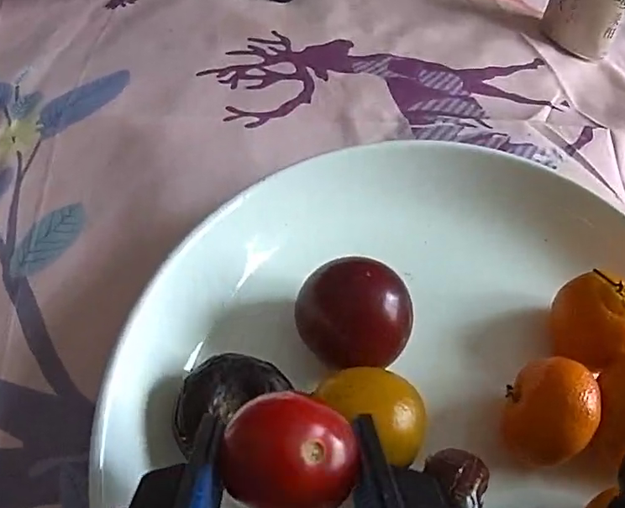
depth of the yellow fruit at pixel column 391, row 411
(Unit: inches) Answer: 5.5 in
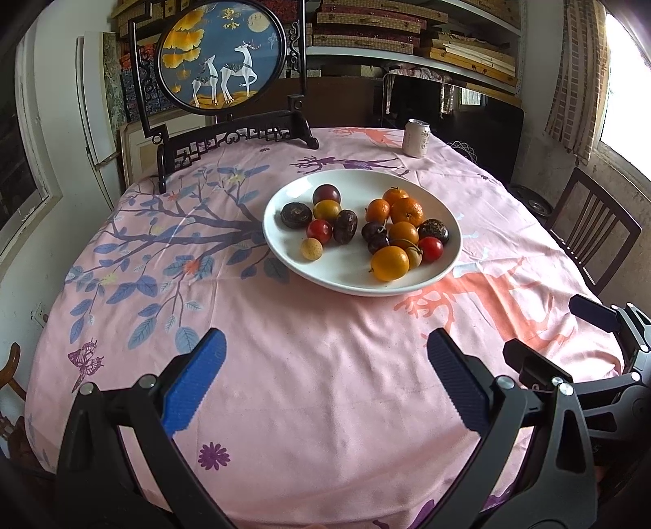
depth of the drink can at pixel column 416, row 138
(Unit: inches) Answer: 20.6 in
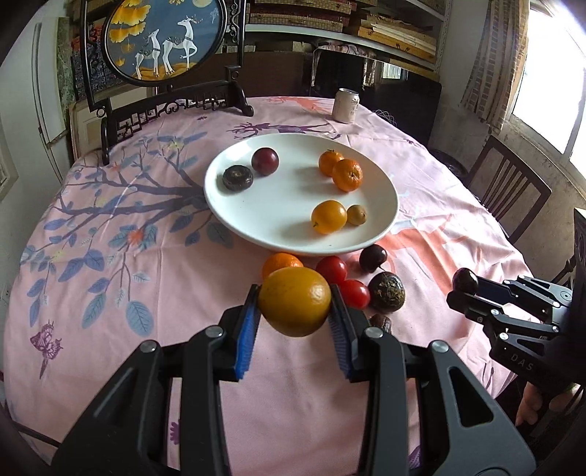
depth of the yellow-orange fruit at pixel column 329, row 216
(Unit: inches) Answer: 9.1 in
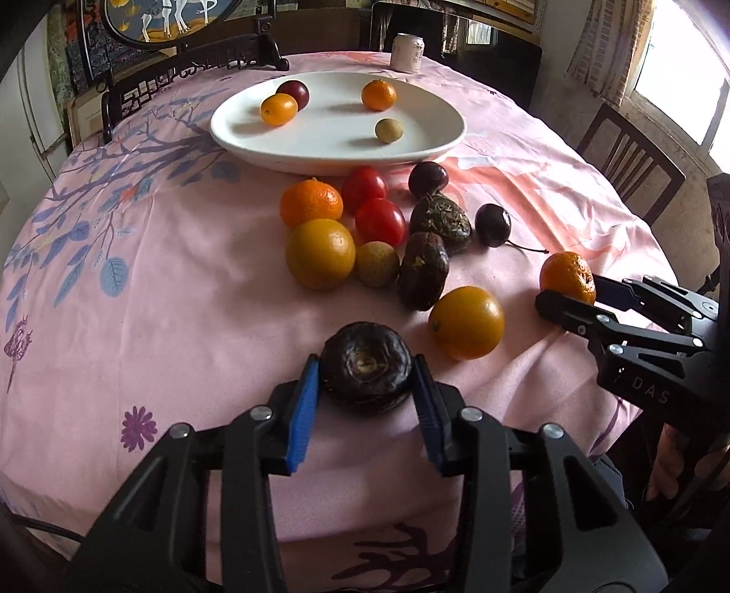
depth of the white oval plate at pixel column 424, row 141
(Unit: inches) Answer: 9.7 in
